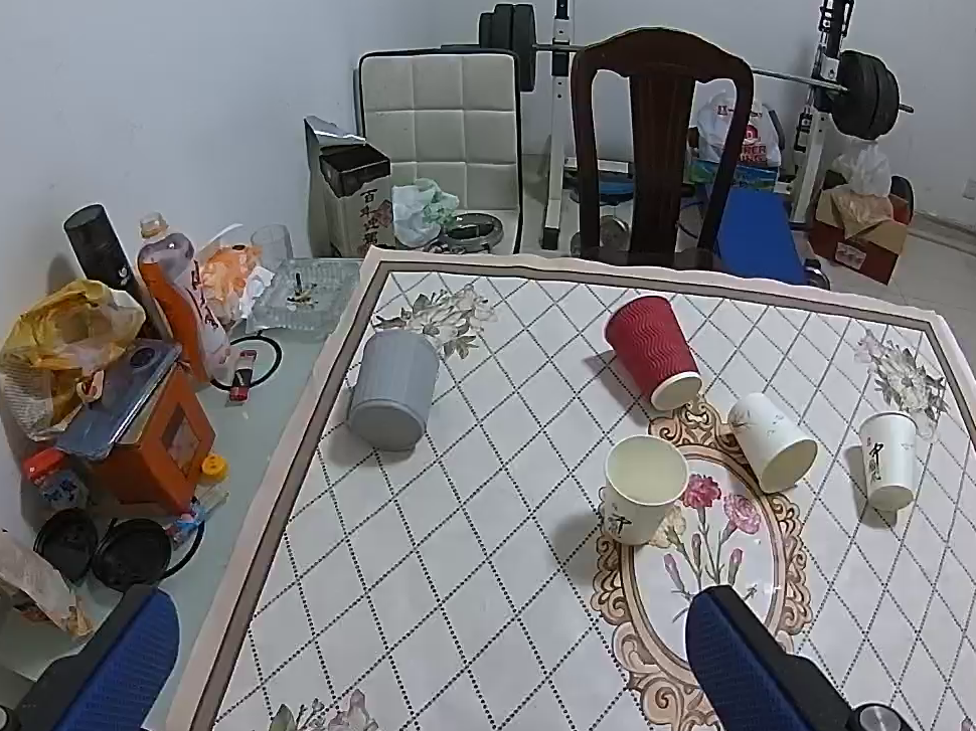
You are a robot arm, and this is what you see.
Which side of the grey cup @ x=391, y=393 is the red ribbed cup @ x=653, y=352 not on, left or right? Left.
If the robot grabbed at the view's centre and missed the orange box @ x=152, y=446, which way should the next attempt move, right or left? Left.
